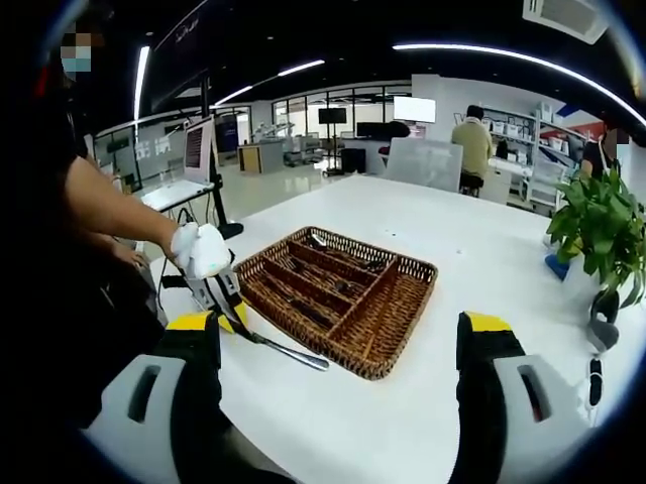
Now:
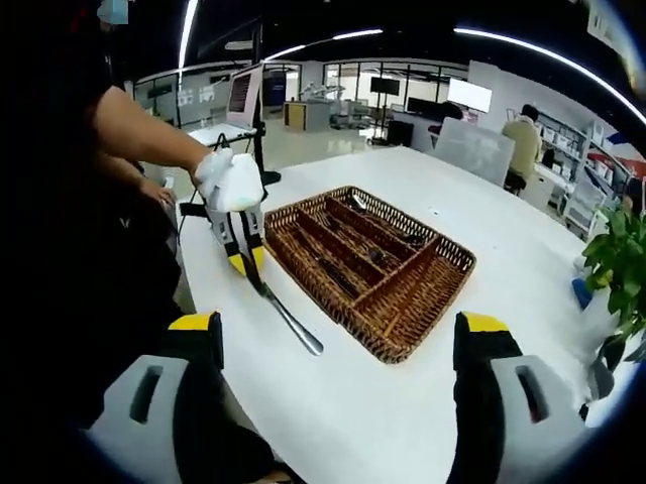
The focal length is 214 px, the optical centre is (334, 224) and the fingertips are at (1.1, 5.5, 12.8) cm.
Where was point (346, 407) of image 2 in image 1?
[342, 425]
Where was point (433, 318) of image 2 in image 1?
[404, 332]
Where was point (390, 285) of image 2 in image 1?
[360, 311]
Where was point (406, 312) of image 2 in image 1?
[380, 332]
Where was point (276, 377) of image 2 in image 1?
[274, 410]
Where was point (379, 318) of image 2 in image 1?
[355, 342]
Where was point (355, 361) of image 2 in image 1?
[340, 384]
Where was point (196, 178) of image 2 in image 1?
[170, 253]
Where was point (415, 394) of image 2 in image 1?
[404, 403]
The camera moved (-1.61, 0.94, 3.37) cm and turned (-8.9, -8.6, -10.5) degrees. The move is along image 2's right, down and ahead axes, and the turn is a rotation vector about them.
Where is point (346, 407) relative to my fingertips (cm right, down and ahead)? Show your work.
Match in image 1: (342, 425)
Lens distortion: too large to triangulate
Depth ≈ 17.2 cm
Right of the camera ≈ 1.4 cm
Down from the camera ≈ 20.4 cm
From the fingertips = (right, down, depth) - fingertips = (1.4, 20.4, 17.2) - (1.1, 5.5, 12.8) = (0.3, 14.9, 4.4) cm
If I closed now, would that point be between the fingertips? no
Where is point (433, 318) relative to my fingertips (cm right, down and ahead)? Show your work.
Match in image 1: (404, 332)
Lens distortion: too large to triangulate
Depth ≈ 28.3 cm
Right of the camera ≈ 15.4 cm
Down from the camera ≈ 14.5 cm
From the fingertips = (right, down, depth) - fingertips = (15.4, 14.5, 28.3) - (1.1, 5.5, 12.8) = (14.3, 9.0, 15.5) cm
If I closed now, would that point be between the fingertips? no
